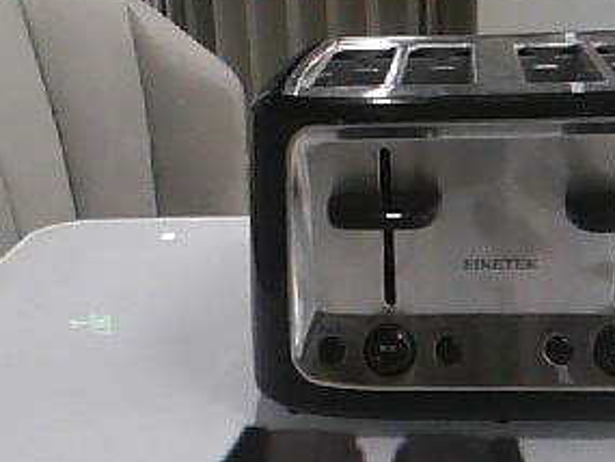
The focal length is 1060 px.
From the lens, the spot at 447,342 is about 52.7 centimeters away.
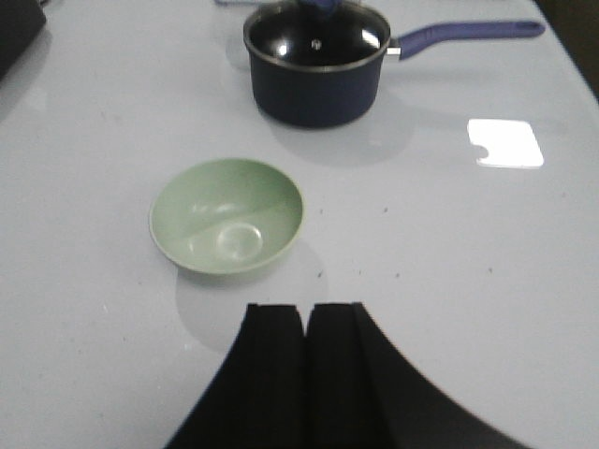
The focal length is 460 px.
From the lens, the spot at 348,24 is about 53.7 centimeters away.
